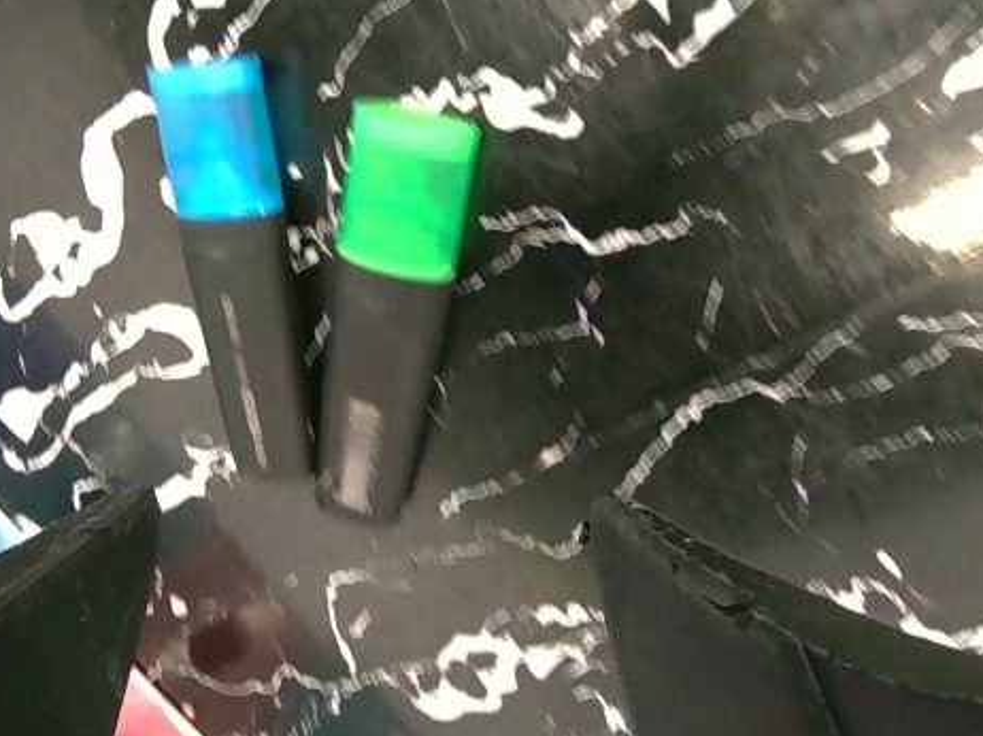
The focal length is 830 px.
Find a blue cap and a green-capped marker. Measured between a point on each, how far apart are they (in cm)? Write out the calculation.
Blue cap: pixel (209, 103), depth ≈ 17.7 cm
Green-capped marker: pixel (413, 160), depth ≈ 16.9 cm
Gap across the image ≈ 4.6 cm
Depth gap = 17.7 − 16.9 = 0.8 cm
Distance = √(gap across the image² + depth gap²) = √(4.6² + 0.8²) = 4.7 cm
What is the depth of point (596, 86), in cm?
16.6
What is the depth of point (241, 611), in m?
0.265
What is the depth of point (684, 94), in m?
0.162
